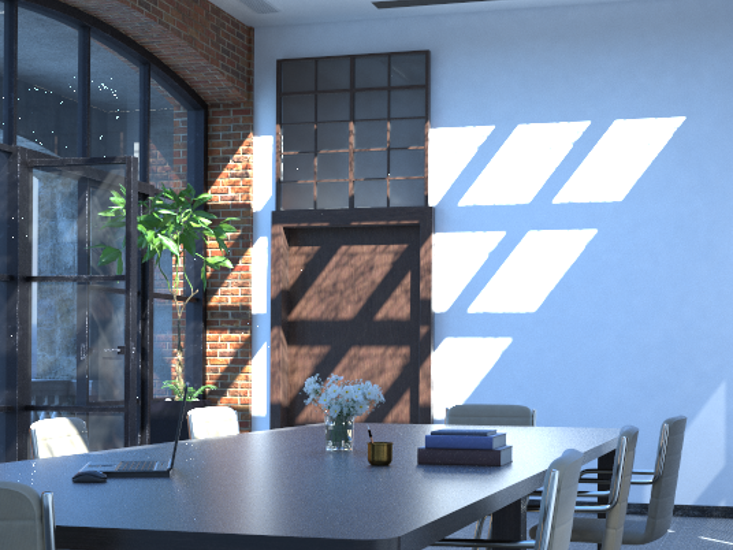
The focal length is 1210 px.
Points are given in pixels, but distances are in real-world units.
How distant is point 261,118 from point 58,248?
2950 millimetres

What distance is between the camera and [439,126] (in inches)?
391

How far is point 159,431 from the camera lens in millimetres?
8810

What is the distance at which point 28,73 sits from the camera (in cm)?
823

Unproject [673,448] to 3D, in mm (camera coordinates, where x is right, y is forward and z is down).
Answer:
(1399, 5412, 786)

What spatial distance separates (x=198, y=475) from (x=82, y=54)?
5.78 meters

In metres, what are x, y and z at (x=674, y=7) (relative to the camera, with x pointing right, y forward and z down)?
(2.38, 9.40, -2.06)

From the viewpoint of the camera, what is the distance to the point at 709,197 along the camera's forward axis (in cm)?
921

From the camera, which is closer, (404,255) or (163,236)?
(163,236)

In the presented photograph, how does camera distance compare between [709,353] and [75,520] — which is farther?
[709,353]

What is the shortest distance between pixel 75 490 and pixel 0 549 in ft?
2.91

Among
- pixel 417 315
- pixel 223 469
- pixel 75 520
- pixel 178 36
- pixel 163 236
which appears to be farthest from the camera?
pixel 417 315

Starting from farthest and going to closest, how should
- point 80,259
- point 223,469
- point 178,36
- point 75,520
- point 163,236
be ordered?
point 178,36
point 163,236
point 80,259
point 223,469
point 75,520

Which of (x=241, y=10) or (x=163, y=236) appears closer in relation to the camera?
(x=163, y=236)

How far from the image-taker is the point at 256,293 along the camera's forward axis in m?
10.4

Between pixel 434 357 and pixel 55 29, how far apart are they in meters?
3.76

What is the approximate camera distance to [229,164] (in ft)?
34.3

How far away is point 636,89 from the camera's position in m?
9.45

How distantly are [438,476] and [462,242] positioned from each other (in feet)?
20.4

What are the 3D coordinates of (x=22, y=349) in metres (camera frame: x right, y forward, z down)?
(-2.20, 7.93, 0.49)

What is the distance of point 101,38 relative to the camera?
359 inches

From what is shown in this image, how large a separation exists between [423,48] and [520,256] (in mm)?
1895

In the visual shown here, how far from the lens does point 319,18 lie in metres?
10.2
